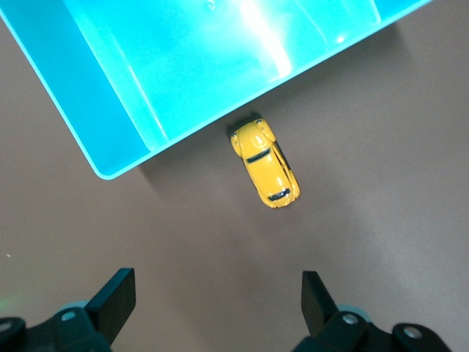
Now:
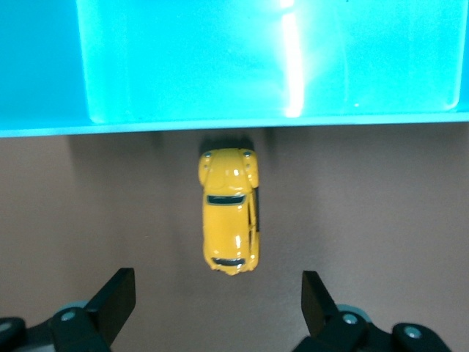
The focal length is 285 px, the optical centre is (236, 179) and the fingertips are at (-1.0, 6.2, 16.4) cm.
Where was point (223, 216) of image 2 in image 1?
[261, 167]
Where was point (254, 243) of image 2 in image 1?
[290, 176]
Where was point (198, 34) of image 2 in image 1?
[189, 64]
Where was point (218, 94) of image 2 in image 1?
[220, 93]
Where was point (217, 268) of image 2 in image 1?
[274, 204]
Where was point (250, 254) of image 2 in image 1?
[291, 184]
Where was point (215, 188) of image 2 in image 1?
[249, 152]
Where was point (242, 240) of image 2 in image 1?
[282, 179]
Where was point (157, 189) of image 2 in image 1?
[212, 174]
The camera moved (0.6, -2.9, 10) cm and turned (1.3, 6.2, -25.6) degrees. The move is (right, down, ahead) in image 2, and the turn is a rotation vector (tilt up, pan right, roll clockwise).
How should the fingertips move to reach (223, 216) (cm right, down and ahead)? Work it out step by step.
Match in image 1: (261, 167)
Lens distortion: small
Without the rotation = (261, 167) rotated by (-1.3, -6.2, 25.6) degrees = (232, 178)
Shift in y = 178 - 216 = -38 px
Pixels from centre = 178 - 179 = -1 px
Depth = (focal length · move down - pixels from centre · move ahead) / shift = (285 · (-2.9) - (-1) · 10) / (-38) = (-826.5 - (-10)) / (-38) = -816.5 / (-38) = 21.5 cm
Right of the camera = (x - centre x) · depth / focal length = (223 - 236) · 21.5 / 285 = -1.0 cm
Down from the camera = (y - centre y) · depth / focal length = (216 - 179) · 21.5 / 285 = 2.8 cm
From the fingertips = (right, down, depth) - fingertips = (-1.0, 2.8, 21.5) - (-1.0, 6.2, 16.4) = (0.0, -3.4, 5.1) cm
Would closing now pinch that exact spot? no
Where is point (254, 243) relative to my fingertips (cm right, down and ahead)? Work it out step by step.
Match in image 1: (290, 176)
Lens distortion: small
Without the rotation = (290, 176) rotated by (-1.3, -6.2, 25.6) degrees = (254, 199)
Shift in y = 199 - 243 = -44 px
Pixels from centre = 199 - 179 = 20 px
Depth = (focal length · move down - pixels from centre · move ahead) / shift = (285 · (-2.9) - 20 · 10) / (-44) = (-826.5 - 200) / (-44) = -1026.5 / (-44) = 23.3 cm
Right of the camera = (x - centre x) · depth / focal length = (254 - 236) · 23.3 / 285 = 1.5 cm
Down from the camera = (y - centre y) · depth / focal length = (243 - 179) · 23.3 / 285 = 5.2 cm
From the fingertips = (right, down, depth) - fingertips = (1.5, 5.2, 23.3) - (-1.0, 6.2, 16.4) = (2.5, -1.0, 6.9) cm
Would closing now pinch that exact spot? no
